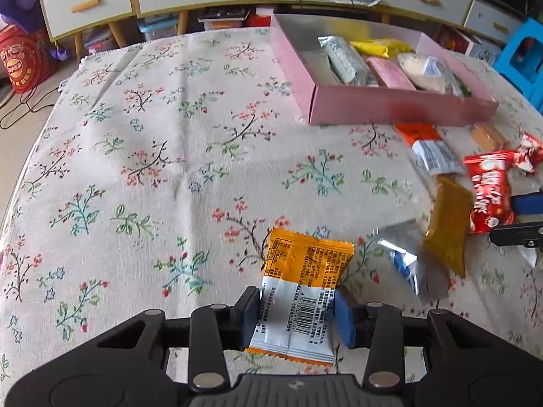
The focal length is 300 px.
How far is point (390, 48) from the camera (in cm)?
31.4
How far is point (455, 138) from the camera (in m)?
0.295
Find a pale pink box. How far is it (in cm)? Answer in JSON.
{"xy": [325, 104], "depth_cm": 24.7}
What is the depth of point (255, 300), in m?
0.133
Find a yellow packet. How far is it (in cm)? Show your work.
Pixel: (303, 266)
Opposite edges: (290, 359), (313, 237)
Span in pixels = sqrt((313 - 290)^2 + (359 - 237)^2) = 124 px
Actual span ≈ 6.6 cm
Distance = focal length * actual span / span in pixels = 300 * 6.6 / 124 = 16.0 cm
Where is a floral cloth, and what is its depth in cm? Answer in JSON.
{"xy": [168, 160], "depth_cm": 23.0}
